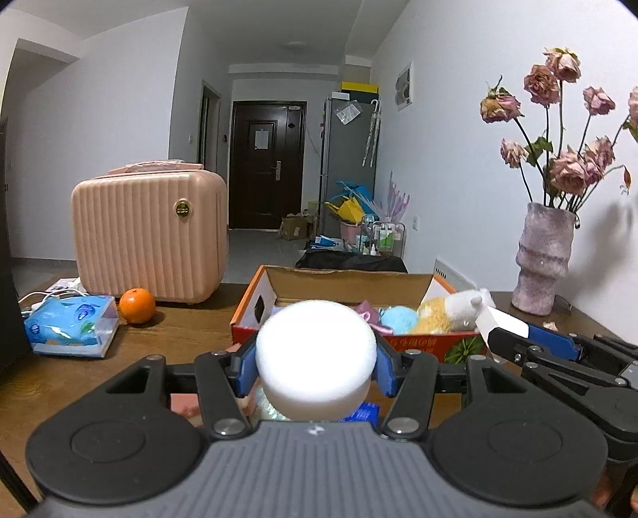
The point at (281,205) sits one hundred eighty-eight inches from the camera.
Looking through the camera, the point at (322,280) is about twenty-two inches away.
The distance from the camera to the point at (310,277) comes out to twenty-one inches.
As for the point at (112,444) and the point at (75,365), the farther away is the point at (75,365).
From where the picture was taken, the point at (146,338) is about fifteen inches away.
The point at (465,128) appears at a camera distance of forty-seven inches.
